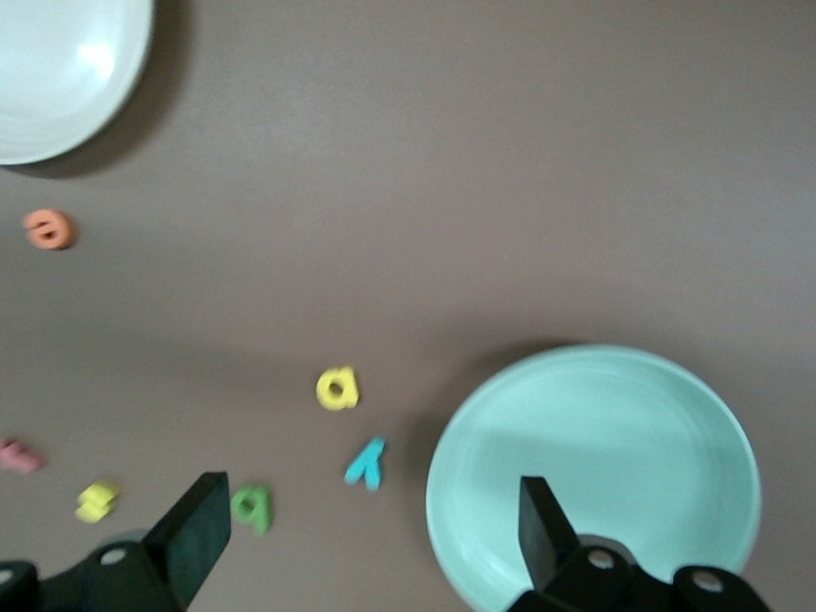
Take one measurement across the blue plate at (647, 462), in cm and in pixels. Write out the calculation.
Physical span ≈ 19.3 cm
Opposite edges: (427, 496), (749, 444)
Apparent span = sqrt((749 - 427)^2 + (496 - 444)^2) = 326 px
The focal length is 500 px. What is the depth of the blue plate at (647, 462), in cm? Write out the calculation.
Depth = focal length * physical span / apparent span = 500 * 19.3 / 326 = 29.6 cm
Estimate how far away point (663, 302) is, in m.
0.30
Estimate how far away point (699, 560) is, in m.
0.31
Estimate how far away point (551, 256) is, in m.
0.30
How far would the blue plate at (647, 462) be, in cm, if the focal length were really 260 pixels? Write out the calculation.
Depth = focal length * physical span / apparent span = 260 * 19.3 / 326 = 15.4 cm
